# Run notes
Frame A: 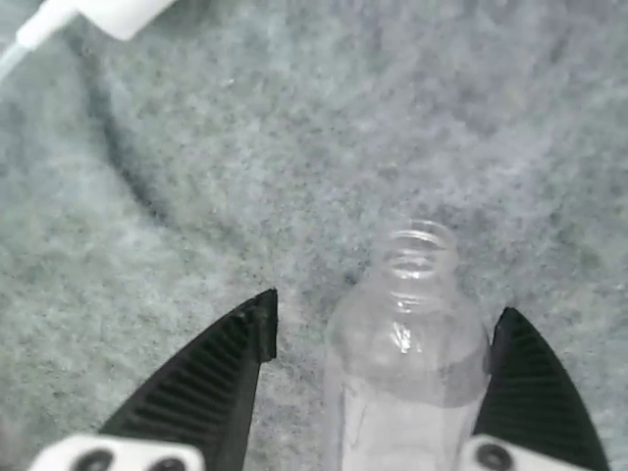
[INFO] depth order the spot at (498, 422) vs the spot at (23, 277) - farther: spot at (23, 277)
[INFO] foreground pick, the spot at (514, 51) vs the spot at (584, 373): spot at (514, 51)
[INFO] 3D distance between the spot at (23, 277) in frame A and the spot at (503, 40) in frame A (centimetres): 15
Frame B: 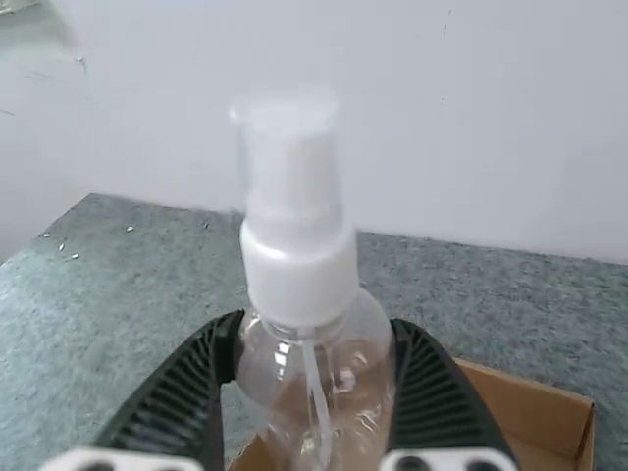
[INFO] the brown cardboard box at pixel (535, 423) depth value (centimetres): 26
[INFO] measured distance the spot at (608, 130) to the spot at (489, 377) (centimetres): 20
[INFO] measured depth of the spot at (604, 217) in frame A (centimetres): 13
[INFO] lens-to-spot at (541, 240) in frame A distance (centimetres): 13
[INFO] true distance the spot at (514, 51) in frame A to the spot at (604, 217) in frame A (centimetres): 6
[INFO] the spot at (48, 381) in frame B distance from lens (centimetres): 40
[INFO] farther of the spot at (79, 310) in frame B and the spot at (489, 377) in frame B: spot at (79, 310) in frame B
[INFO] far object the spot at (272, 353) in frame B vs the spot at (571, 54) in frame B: spot at (571, 54) in frame B
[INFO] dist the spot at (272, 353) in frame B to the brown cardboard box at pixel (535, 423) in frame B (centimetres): 22
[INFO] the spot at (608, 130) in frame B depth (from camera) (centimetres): 32
